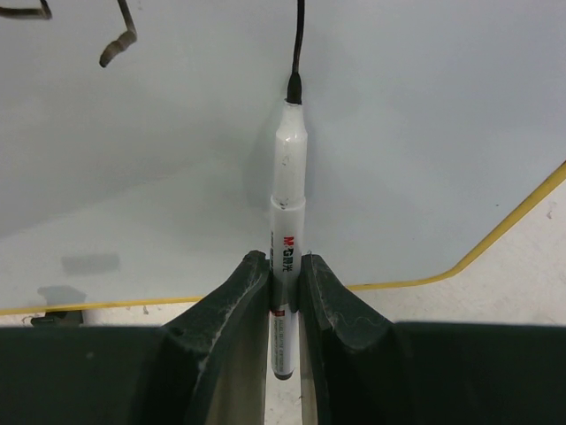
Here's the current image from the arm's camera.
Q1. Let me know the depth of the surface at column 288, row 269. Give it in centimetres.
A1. 12.0 centimeters.

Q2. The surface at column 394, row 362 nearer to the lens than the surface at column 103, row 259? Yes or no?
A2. Yes.

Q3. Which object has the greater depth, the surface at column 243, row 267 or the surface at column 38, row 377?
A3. The surface at column 243, row 267.

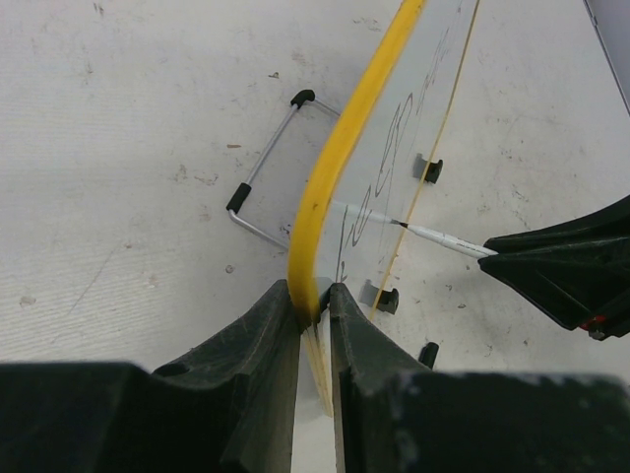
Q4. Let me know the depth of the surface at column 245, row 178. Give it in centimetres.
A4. 37.3 centimeters.

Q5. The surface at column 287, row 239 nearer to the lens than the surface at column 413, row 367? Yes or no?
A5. No.

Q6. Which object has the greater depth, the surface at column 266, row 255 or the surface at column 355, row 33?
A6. The surface at column 355, row 33.

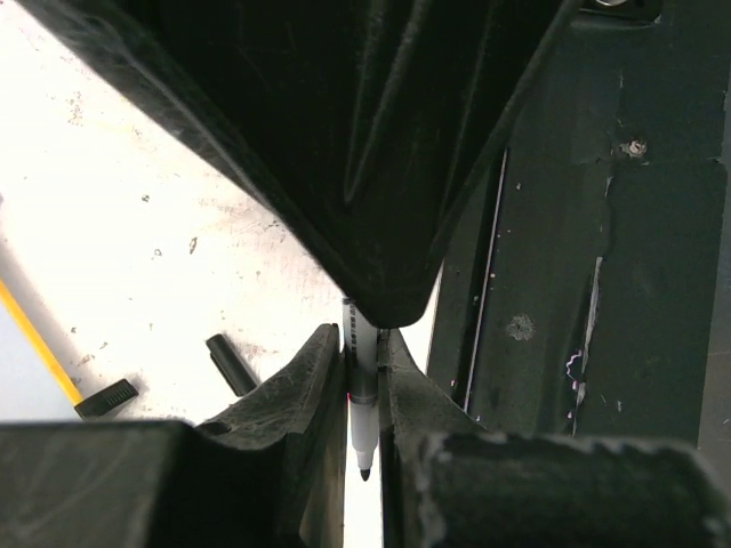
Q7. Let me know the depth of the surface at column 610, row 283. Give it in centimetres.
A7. 29.3 centimeters.

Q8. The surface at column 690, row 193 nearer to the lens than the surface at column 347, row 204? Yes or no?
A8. No.

